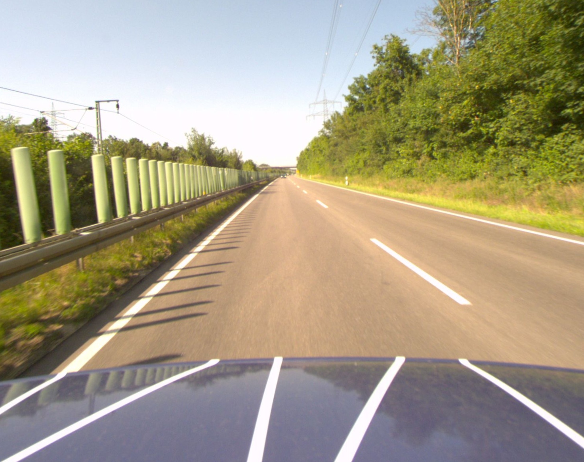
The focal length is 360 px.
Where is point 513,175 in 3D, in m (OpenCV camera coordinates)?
(9.76, -2.53, 16.15)

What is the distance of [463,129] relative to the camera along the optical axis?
69.1ft

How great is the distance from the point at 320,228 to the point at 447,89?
16588mm

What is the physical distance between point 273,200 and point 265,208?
512 cm

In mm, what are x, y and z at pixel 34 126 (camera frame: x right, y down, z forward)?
(-44871, -18097, 58904)

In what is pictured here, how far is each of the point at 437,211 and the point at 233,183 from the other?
13.4 metres

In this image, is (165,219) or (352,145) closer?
(165,219)

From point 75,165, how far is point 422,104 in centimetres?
2056

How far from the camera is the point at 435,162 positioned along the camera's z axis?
22441 millimetres

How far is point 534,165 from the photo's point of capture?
48.2ft

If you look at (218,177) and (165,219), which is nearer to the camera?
(165,219)

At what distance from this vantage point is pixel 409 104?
22.9m

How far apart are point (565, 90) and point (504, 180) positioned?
448 centimetres

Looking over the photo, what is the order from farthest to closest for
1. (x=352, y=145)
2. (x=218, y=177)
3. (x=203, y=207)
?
(x=352, y=145), (x=218, y=177), (x=203, y=207)

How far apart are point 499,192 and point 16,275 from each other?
17.3 m

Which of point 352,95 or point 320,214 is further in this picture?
point 352,95

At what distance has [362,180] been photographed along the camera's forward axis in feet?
125

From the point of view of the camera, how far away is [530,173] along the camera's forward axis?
14.0 meters

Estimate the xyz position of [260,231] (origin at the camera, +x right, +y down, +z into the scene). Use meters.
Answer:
(-0.96, -0.03, 10.54)

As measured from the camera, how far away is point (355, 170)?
48667 mm

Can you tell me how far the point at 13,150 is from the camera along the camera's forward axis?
7621 millimetres

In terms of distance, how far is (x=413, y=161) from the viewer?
27264 millimetres

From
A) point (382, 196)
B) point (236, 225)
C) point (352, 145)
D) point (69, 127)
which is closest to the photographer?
point (236, 225)
